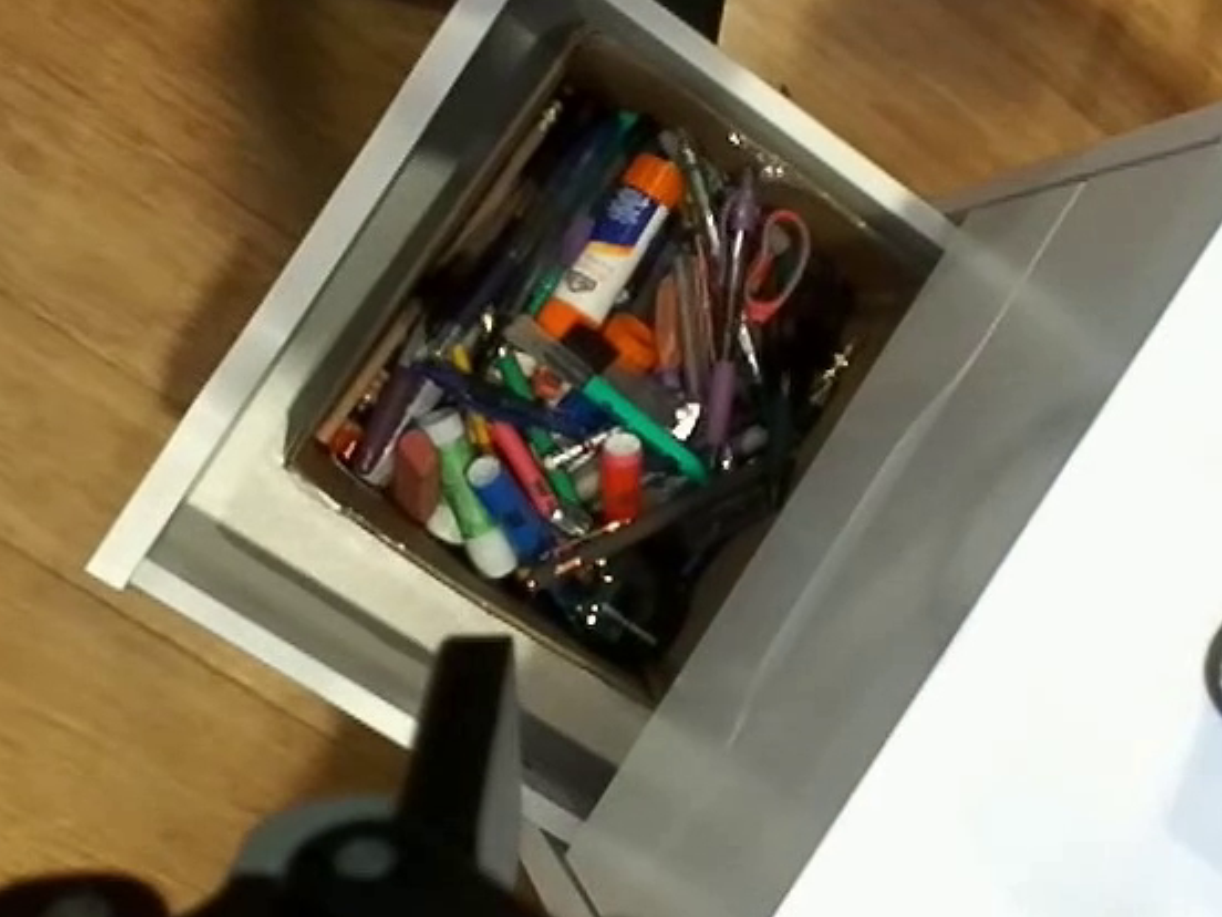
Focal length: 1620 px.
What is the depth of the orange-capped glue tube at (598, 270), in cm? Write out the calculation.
Real span ~ 9.6 cm
Opposite edges: (557, 336), (667, 162)
Span in pixels = sqrt((667 - 557)**2 + (336 - 162)**2) = 206 px
Distance = focal length * real span / span in pixels = 1620 * 9.6 / 206 = 75.5 cm
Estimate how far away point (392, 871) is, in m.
0.11
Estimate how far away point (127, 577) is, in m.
0.66
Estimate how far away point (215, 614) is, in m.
0.66
